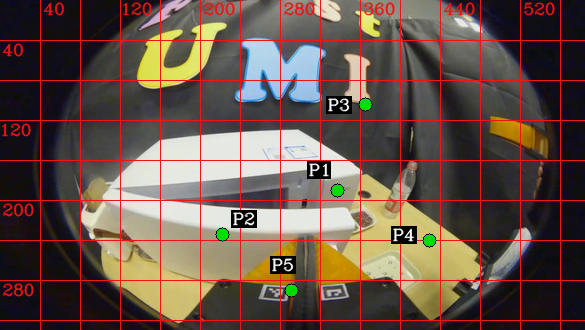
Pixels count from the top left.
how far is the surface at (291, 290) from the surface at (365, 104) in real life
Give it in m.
0.854 metres
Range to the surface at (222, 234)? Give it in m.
0.121 metres
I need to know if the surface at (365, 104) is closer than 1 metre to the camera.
yes
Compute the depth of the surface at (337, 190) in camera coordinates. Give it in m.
0.250 metres
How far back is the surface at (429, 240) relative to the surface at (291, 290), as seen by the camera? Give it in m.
0.279 metres
